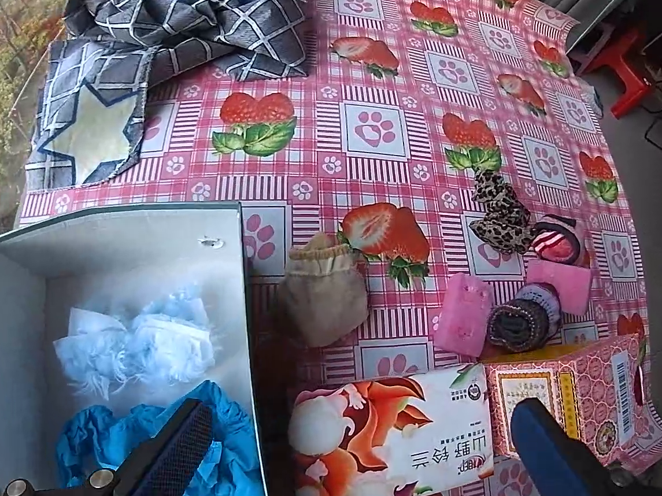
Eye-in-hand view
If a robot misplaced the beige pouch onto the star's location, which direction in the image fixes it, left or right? right
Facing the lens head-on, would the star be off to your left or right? right
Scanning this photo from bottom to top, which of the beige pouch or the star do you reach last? the star
